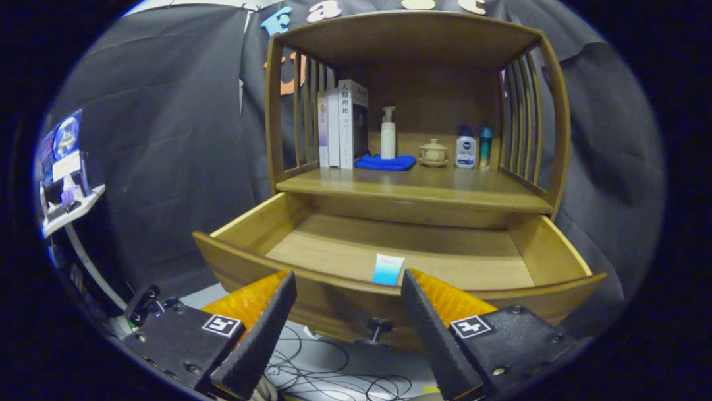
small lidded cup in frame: Yes.
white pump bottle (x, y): (388, 134)
